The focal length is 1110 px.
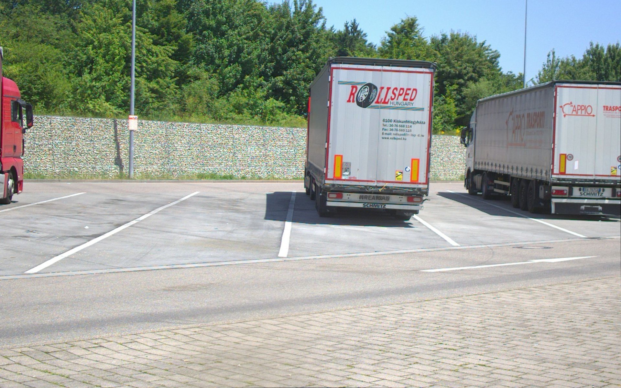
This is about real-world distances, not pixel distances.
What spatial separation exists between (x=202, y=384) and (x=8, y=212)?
65.9 ft

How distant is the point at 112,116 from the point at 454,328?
1571 inches

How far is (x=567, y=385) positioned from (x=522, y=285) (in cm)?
697

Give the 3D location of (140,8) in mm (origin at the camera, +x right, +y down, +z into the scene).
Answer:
(-8342, -8988, 55153)

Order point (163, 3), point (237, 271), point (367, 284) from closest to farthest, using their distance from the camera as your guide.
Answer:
1. point (367, 284)
2. point (237, 271)
3. point (163, 3)

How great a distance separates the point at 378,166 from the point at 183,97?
29750mm

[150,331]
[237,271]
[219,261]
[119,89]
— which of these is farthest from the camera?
[119,89]

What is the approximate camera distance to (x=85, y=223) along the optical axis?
23996 mm

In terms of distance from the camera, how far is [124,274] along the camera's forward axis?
15.5 meters

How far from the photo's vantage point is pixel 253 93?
187ft

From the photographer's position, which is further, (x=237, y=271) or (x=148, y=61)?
(x=148, y=61)

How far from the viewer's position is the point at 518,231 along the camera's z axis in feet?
88.5

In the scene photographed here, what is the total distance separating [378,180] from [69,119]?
76.1ft

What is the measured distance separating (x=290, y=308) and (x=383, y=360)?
3.54 meters

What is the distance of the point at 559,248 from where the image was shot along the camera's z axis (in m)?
21.8

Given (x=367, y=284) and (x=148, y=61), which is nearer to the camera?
(x=367, y=284)

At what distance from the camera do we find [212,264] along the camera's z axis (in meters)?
17.6

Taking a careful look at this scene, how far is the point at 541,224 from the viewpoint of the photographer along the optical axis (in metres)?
29.5

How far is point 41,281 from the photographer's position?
14.5 m

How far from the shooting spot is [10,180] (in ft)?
93.8

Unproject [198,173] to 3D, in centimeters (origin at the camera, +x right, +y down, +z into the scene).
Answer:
(-504, -76, 5057)

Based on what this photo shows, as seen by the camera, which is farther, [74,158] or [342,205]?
[74,158]

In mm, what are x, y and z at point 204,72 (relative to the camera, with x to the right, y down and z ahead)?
(-5089, -5748, 54528)
